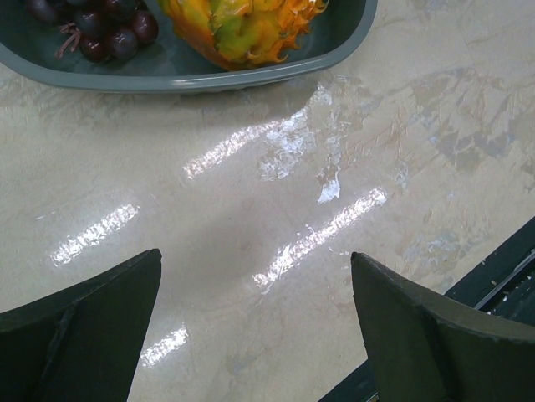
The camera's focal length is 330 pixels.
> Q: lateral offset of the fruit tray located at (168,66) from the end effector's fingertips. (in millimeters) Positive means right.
-72
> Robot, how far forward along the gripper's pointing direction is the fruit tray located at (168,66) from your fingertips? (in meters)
0.167
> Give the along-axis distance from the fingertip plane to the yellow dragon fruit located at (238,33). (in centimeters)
11.6
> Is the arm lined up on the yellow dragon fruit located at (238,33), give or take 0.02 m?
No
